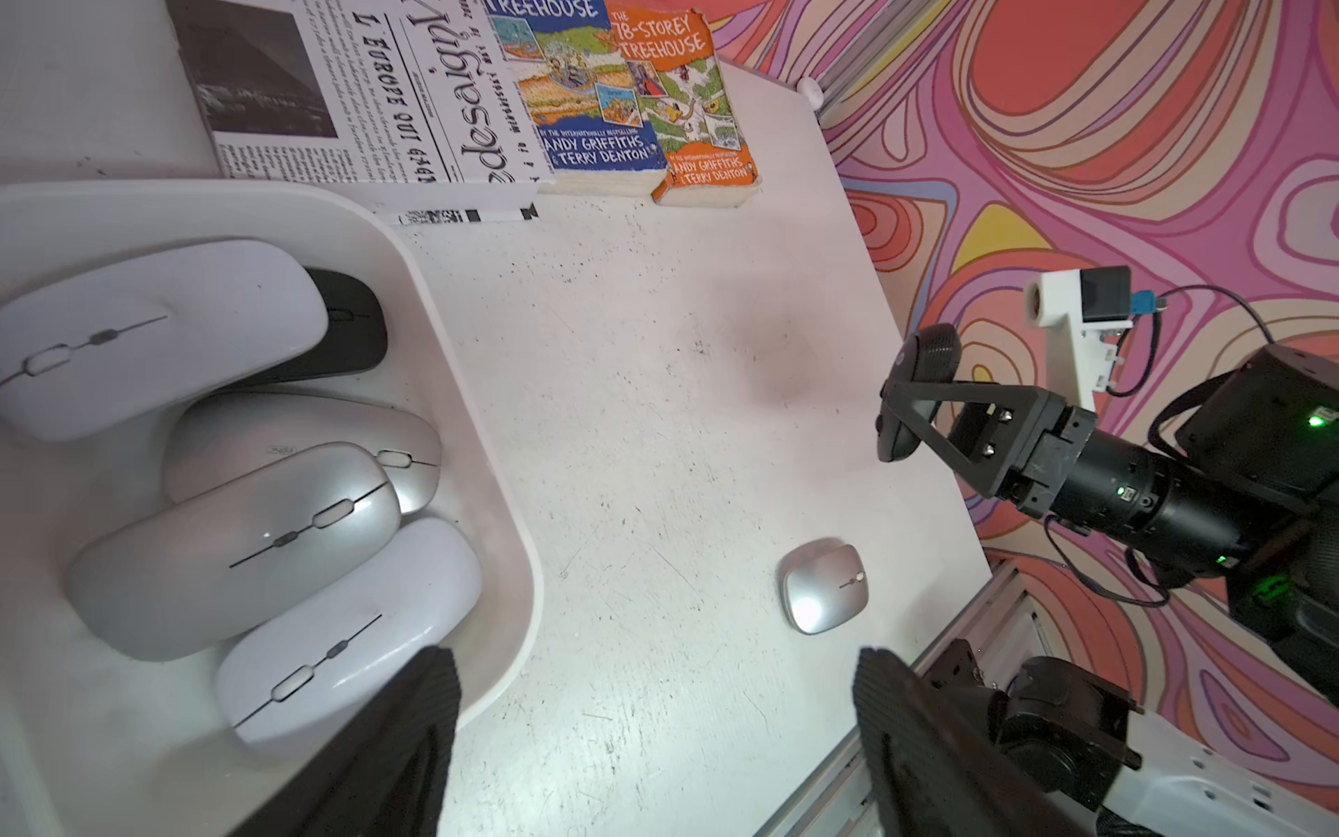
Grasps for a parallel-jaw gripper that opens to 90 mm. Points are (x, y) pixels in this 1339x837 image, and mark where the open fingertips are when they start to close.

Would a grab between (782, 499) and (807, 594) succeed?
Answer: No

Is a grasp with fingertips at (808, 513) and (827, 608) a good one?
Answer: No

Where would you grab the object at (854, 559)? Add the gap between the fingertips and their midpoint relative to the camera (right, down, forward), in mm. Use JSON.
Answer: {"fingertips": [[809, 542], [833, 639]], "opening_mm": 79, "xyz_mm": [135, 151, 423]}

